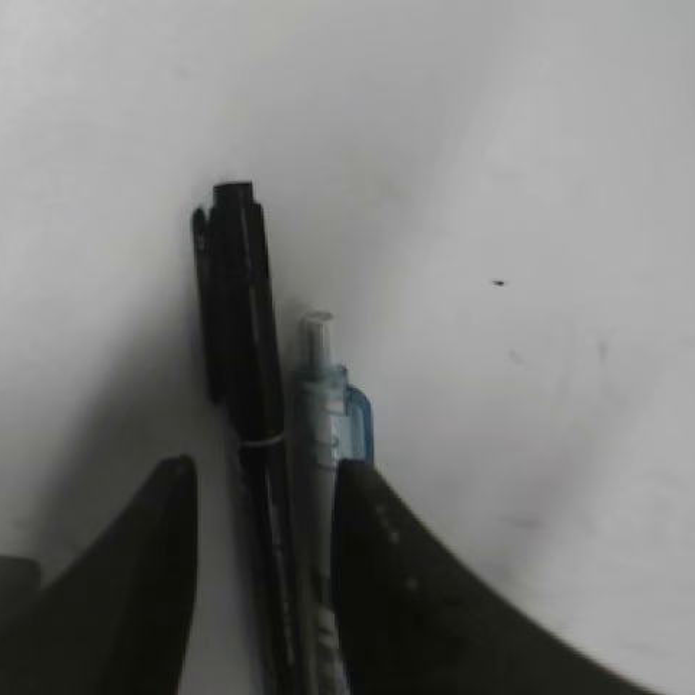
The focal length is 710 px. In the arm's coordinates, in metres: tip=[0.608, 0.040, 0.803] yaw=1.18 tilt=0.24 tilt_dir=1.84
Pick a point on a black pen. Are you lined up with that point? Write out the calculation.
Black pen: pixel (235, 283)
Spot straight below the gripper: (246, 484)
Error right in the image ~ -0.002 m
Error up in the image ~ 0.039 m
Image right, in the arm's axes = (cos(yaw), sin(yaw)) = (cos(1.18), sin(1.18)) = (0.381, 0.925)
Image up, in the arm's axes = (-sin(yaw), cos(yaw)) = (-0.925, 0.381)
Move = error right * image right + error up * image up = -0.002 * (0.381, 0.925) + 0.039 * (-0.925, 0.381) = (-0.037, 0.013) m
Goal = tip + move = (0.608, 0.040) + (-0.037, 0.013) = (0.571, 0.053) m
Length of the move = sqrt((-0.037)**2 + 0.013**2) = 0.039 m
Lined up (within 0.02 m)? 0.039 >= 0.02, so no
